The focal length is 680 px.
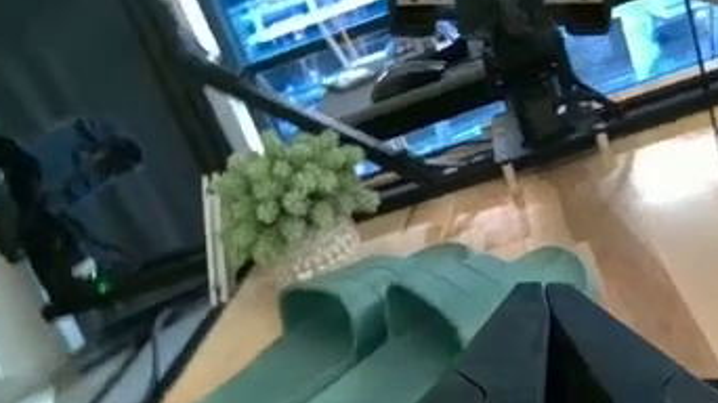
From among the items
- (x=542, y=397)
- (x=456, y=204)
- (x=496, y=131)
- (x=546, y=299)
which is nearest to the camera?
(x=542, y=397)

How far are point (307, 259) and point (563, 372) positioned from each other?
0.57 m

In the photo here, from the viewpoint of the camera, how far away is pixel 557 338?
83mm

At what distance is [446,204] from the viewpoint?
722mm

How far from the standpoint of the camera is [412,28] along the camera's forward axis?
595 millimetres

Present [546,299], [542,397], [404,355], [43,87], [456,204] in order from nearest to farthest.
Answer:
[542,397] → [546,299] → [404,355] → [456,204] → [43,87]

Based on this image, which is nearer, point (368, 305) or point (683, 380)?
point (683, 380)

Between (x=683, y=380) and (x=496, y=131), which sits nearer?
(x=683, y=380)

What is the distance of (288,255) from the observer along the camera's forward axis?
0.65 meters

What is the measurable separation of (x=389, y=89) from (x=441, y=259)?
2.223 feet

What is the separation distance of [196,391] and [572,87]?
49.0cm

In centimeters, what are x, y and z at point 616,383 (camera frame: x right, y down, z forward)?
(2.7, 1.9, 6.7)

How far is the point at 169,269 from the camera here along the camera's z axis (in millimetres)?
965

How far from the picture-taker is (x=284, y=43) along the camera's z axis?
13.231 ft

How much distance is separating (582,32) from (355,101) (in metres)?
0.63

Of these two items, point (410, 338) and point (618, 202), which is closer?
point (410, 338)

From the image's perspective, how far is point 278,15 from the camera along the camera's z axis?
156.29 inches

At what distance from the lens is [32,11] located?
3447mm

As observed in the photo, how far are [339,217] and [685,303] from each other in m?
0.34

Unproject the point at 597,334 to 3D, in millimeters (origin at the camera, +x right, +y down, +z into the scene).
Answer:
(29, 16, 80)

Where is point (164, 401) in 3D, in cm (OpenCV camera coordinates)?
(-15.3, 16.3, 58.9)

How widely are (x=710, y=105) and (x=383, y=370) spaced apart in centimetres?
46.0

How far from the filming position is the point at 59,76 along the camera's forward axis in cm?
348.8
